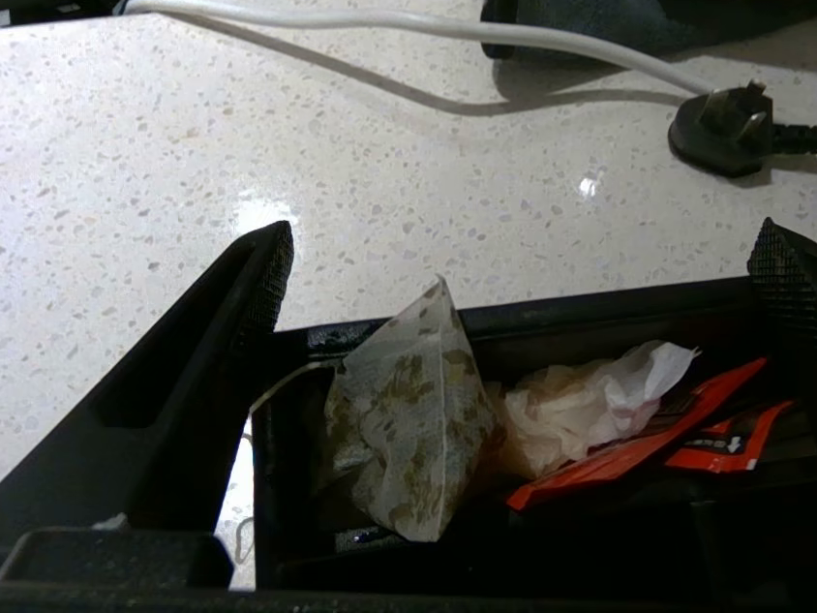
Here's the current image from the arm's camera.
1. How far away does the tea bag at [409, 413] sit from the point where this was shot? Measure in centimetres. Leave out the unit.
10.9
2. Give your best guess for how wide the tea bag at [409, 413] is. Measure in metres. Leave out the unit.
0.032
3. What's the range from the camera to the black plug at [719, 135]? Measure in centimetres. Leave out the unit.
25.0
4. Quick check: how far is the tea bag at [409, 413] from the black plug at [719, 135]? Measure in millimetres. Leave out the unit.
196
